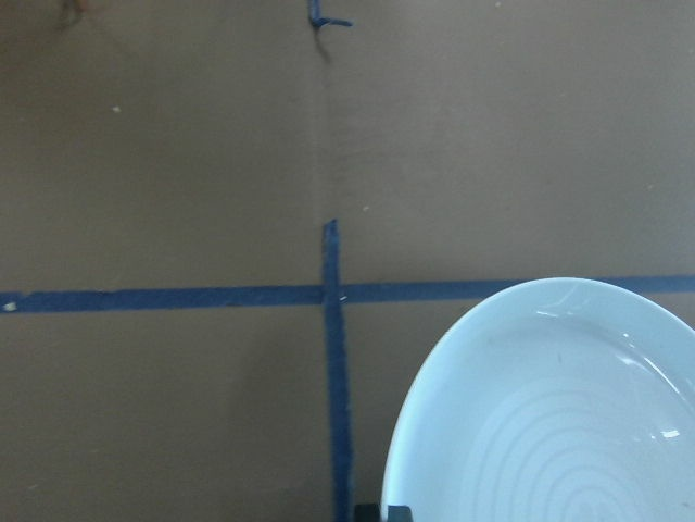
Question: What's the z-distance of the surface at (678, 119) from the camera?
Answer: ~13 in

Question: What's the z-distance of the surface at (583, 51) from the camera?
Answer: ~13 in

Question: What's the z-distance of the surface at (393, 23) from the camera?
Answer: ~12 in

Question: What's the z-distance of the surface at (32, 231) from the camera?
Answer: ~9 in

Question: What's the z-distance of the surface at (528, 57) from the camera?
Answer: ~13 in

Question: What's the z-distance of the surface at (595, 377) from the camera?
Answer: ~9 in

